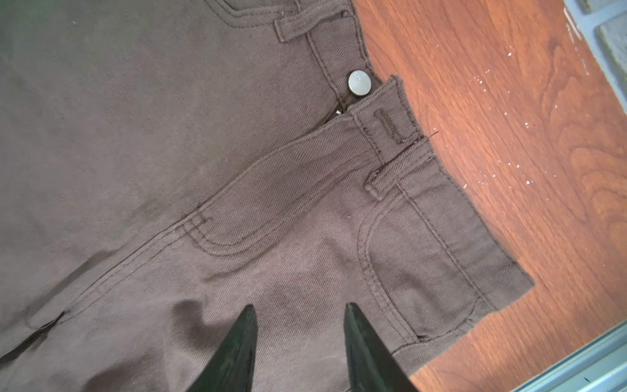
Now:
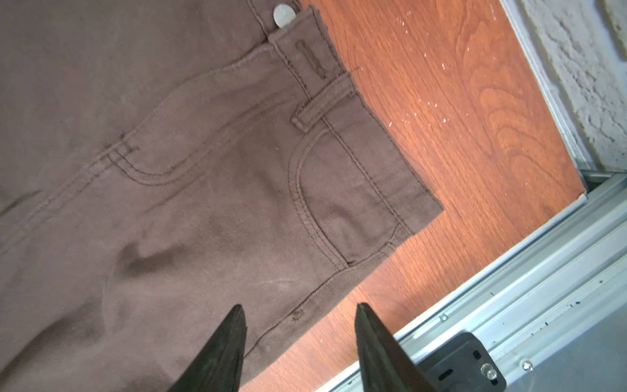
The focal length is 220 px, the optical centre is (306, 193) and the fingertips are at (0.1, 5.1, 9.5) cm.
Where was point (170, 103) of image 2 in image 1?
[248, 176]
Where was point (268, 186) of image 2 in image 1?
[337, 255]
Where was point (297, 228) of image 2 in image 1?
[366, 300]
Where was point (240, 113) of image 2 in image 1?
[315, 183]
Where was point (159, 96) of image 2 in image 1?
[237, 168]
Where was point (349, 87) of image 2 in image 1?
[427, 152]
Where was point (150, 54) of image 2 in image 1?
[229, 125]
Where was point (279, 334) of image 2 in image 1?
out of view
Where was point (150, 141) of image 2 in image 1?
[224, 212]
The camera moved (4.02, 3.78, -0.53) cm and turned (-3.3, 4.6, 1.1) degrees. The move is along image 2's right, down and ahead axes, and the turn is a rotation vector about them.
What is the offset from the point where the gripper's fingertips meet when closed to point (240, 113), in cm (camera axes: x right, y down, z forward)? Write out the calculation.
Match in image 1: (315, 183)
Lens distortion: small, but non-square pixels can throw off triangulation
Estimated depth ≈ 15.9 cm
Right of the camera ≈ -4.7 cm
Down from the camera ≈ -5.4 cm
Offset = (right, down, depth) − fingertips = (-4.7, -5.4, 15.9) − (0.1, 5.1, 9.5) = (-4.8, -10.5, 6.4) cm
Between the fingers? no
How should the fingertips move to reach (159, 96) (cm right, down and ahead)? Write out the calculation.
Match in image 1: (237, 168)
Lens distortion: small, but non-square pixels can throw off triangulation
Estimated depth ≈ 15.6 cm
Right of the camera ≈ -10.4 cm
Down from the camera ≈ -6.4 cm
Offset = (right, down, depth) − fingertips = (-10.4, -6.4, 15.6) − (0.1, 5.1, 9.5) = (-10.5, -11.5, 6.1) cm
Between the fingers? no
